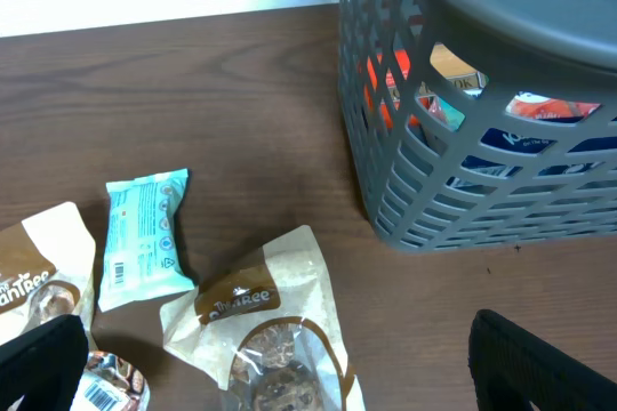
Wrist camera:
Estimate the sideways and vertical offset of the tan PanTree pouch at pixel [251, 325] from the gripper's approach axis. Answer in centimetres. 0.6 cm left, 13.5 cm down
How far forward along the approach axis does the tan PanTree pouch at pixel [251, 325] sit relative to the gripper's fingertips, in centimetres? about 14.4 cm
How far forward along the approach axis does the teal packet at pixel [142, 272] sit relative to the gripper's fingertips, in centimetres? about 19.4 cm
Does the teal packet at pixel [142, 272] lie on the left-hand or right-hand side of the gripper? left
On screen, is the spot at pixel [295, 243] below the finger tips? no
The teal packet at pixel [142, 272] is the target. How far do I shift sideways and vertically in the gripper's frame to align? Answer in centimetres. 10.3 cm left, 12.2 cm down
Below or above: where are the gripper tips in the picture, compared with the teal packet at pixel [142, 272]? below
